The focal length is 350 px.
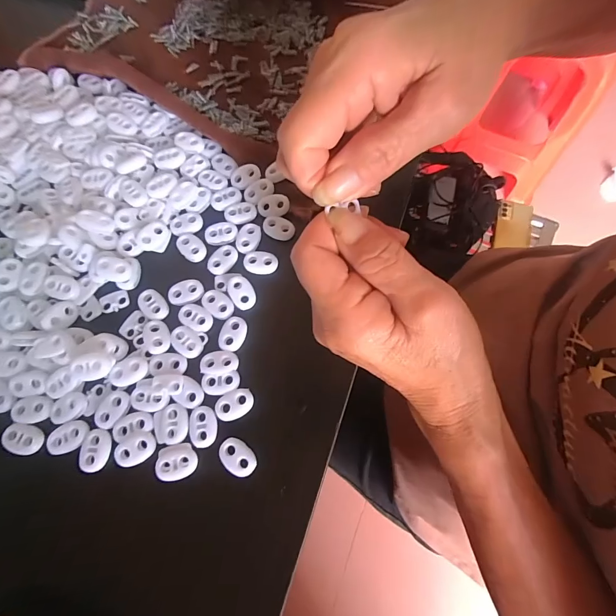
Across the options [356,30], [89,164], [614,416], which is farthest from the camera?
[89,164]

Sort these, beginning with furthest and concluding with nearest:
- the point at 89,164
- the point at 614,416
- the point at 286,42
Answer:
1. the point at 286,42
2. the point at 89,164
3. the point at 614,416

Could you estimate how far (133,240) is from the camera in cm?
23.6

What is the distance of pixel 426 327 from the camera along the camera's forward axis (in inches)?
5.84

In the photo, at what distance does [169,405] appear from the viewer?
205mm

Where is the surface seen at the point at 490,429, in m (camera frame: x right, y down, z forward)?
(0.088, 0.059, 0.169)

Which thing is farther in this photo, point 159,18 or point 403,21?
point 159,18

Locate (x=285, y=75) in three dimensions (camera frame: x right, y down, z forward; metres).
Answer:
(-0.018, -0.190, 0.285)

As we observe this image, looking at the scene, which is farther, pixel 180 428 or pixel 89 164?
pixel 89 164

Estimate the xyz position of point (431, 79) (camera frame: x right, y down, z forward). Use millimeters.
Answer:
(48, -89, 135)

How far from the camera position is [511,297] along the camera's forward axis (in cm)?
30.5

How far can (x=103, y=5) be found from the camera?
1.014 feet

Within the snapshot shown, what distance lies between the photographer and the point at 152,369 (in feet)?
0.69

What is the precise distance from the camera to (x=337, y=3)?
308mm

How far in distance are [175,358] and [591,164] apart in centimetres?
146.6

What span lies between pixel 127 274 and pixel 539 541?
0.27 metres

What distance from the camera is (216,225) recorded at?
0.790ft

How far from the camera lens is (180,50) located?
29.9 centimetres

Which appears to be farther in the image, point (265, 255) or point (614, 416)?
point (265, 255)

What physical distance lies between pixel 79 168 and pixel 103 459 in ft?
0.66

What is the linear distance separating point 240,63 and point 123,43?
10.6cm

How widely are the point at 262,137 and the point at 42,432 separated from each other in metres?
0.24

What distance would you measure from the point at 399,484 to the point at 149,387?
25.5 centimetres
